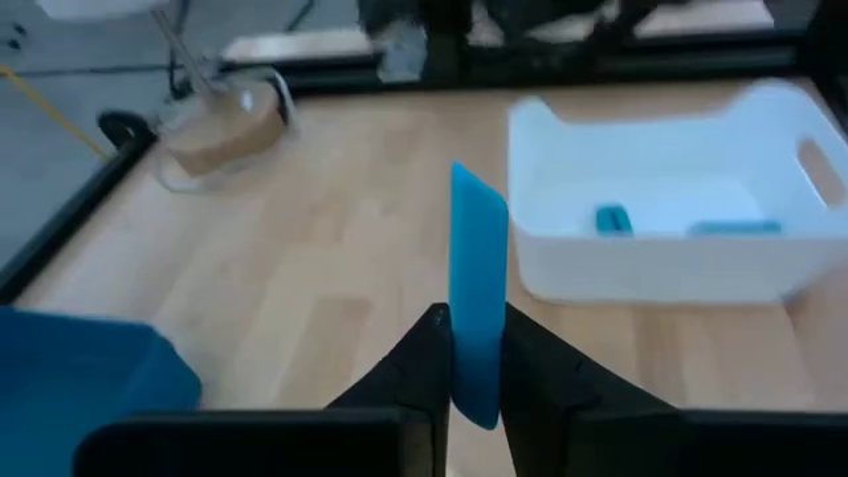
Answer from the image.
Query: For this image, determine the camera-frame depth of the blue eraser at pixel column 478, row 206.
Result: 8.5 cm.
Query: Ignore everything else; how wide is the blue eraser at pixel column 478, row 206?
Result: 1.1 cm.
